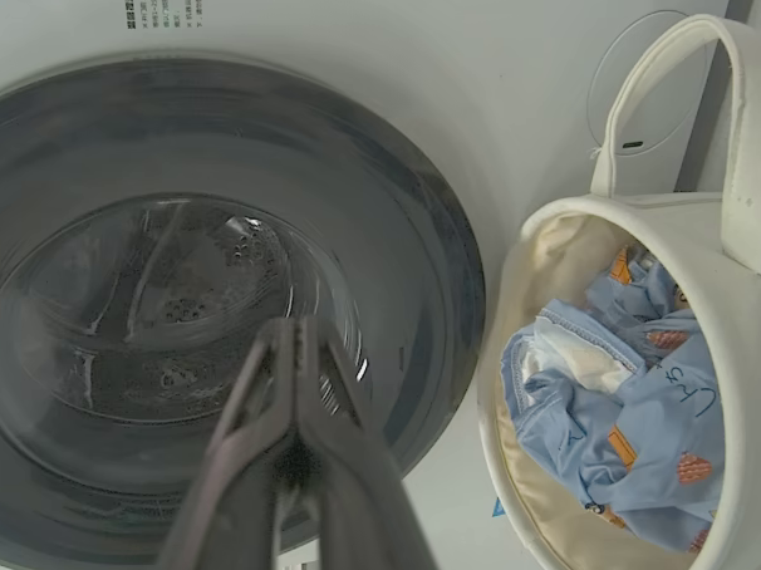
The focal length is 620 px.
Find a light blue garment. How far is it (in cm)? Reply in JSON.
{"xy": [662, 407], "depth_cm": 38.3}
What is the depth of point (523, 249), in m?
0.494
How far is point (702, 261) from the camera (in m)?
0.336
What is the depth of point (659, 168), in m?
0.492
